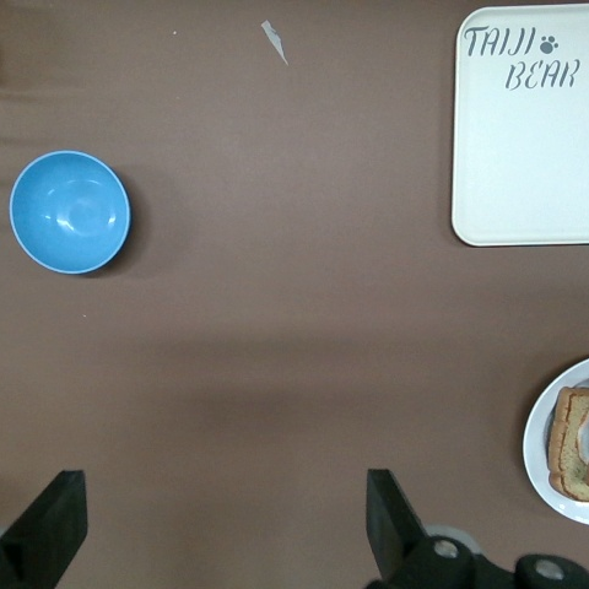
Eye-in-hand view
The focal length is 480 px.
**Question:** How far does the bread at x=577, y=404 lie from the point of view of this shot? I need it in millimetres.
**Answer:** Its depth is about 553 mm.

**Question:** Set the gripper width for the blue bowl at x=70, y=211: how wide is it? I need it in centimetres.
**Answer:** 13.0 cm, roughly.

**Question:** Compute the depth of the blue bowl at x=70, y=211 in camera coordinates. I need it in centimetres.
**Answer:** I'd say 56.0 cm.

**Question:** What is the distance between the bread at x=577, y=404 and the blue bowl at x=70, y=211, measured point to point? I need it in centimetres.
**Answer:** Somewhere around 63.8 cm.

